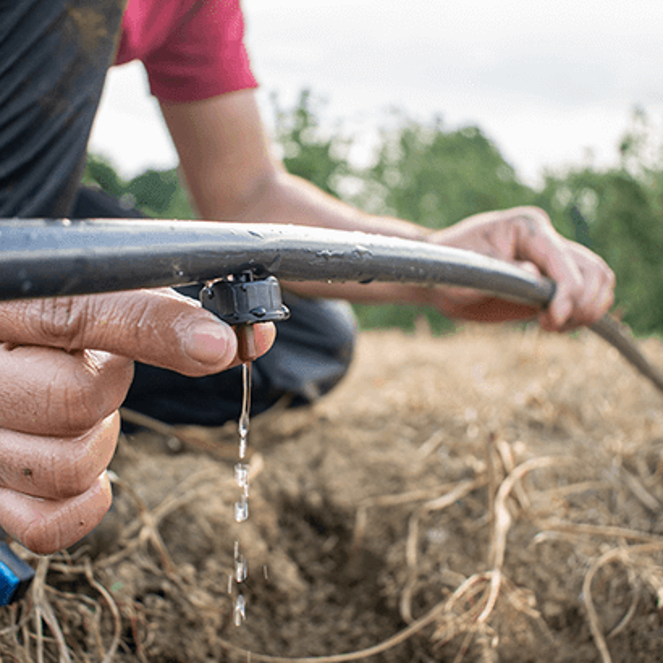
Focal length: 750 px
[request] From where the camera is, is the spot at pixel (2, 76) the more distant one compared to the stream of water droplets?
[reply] yes
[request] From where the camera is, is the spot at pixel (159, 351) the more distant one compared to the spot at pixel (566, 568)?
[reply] no
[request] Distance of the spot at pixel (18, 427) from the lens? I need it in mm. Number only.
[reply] 217
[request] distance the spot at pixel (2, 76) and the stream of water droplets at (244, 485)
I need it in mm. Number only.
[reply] 198
